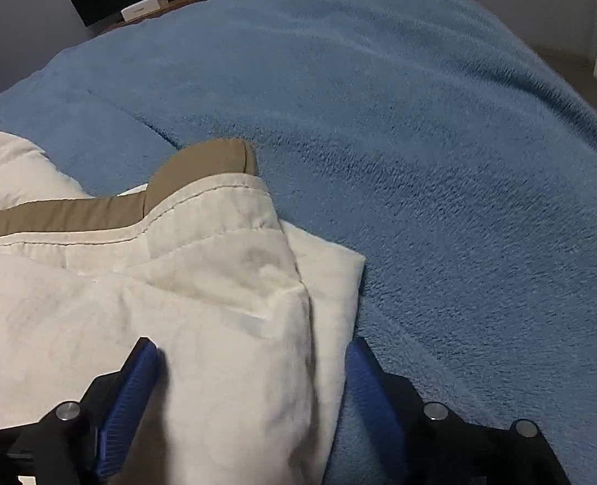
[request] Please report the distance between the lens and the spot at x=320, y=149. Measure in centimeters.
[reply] Maybe 18.3 centimeters.
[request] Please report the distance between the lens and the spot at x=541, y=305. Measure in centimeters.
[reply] Maybe 11.6 centimeters.
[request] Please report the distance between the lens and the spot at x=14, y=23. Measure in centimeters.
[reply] Maybe 103.4 centimeters.
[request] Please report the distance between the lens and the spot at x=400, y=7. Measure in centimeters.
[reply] Maybe 23.5 centimeters.
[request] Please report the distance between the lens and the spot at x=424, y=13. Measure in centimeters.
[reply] Maybe 22.1 centimeters.
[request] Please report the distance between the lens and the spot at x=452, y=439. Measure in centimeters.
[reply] Maybe 6.4 centimeters.
